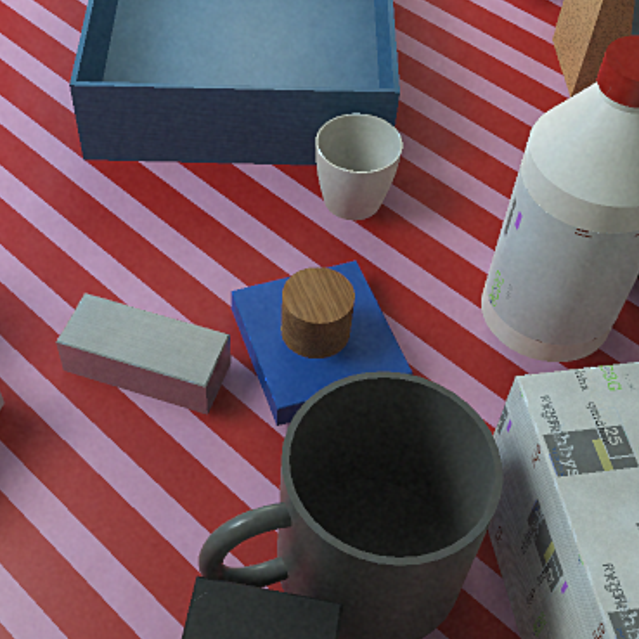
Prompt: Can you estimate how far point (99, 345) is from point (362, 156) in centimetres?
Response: 20 cm.

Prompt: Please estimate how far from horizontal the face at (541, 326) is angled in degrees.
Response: 90°.

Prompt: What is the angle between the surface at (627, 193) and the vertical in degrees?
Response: 33°.

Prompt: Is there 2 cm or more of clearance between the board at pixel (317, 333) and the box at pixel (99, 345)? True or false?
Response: False.

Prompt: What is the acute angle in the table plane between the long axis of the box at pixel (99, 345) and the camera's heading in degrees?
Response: 77°.

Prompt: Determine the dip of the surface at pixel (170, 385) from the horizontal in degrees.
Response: 89°.

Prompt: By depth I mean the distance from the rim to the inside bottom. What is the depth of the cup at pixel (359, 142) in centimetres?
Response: 4 cm.

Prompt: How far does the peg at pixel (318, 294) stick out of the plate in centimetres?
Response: 3 cm.

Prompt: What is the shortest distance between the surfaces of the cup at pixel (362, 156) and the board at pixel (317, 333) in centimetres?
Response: 4 cm.

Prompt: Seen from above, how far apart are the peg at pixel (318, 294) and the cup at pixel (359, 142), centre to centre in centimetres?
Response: 11 cm.

